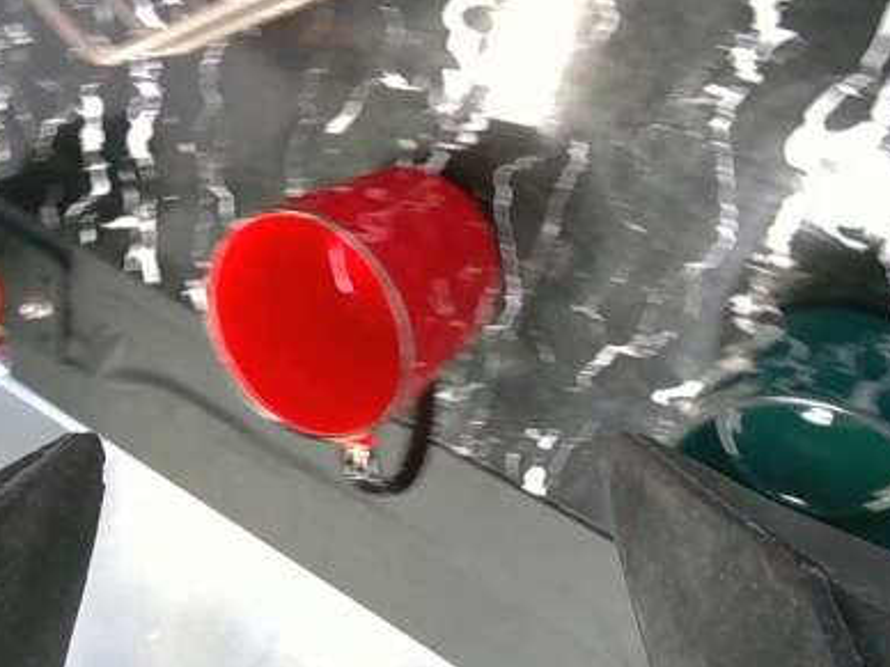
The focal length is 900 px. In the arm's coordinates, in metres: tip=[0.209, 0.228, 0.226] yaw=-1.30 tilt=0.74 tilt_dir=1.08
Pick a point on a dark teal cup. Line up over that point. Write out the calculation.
Dark teal cup: pixel (861, 416)
Spot straight below the gripper: (691, 193)
Gap right in the image ~ 0.069 m
Gap up in the image ~ -0.034 m
Image right, in the arm's axes = (cos(yaw), sin(yaw)) = (cos(-1.30), sin(-1.30)) = (0.267, -0.964)
Image up, in the arm's axes = (-sin(yaw), cos(yaw)) = (0.964, 0.267)
Move = gap right * image right + gap up * image up = 0.069 * (0.267, -0.964) + (-0.034) * (0.964, 0.267) = (-0.014, -0.076) m
Goal = tip + move = (0.209, 0.228) + (-0.014, -0.076) = (0.195, 0.152) m
Distance to move = sqrt((-0.014)**2 + (-0.076)**2) = 0.077 m
Lined up to begin with (within 0.02 m)? 0.077 >= 0.02, so no
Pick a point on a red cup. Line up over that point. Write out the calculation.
Red cup: pixel (356, 287)
Spot straight below the gripper: (691, 193)
Gap right in the image ~ -0.133 m
Gap up in the image ~ -0.056 m
Image right, in the arm's axes = (cos(yaw), sin(yaw)) = (cos(-1.30), sin(-1.30)) = (0.267, -0.964)
Image up, in the arm's axes = (-sin(yaw), cos(yaw)) = (0.964, 0.267)
Move = gap right * image right + gap up * image up = -0.133 * (0.267, -0.964) + (-0.056) * (0.964, 0.267) = (-0.089, 0.113) m
Goal = tip + move = (0.209, 0.228) + (-0.089, 0.113) = (0.120, 0.341) m
Distance to move = sqrt((-0.089)**2 + 0.113**2) = 0.144 m
Lined up to begin with (within 0.02 m)? 0.144 >= 0.02, so no
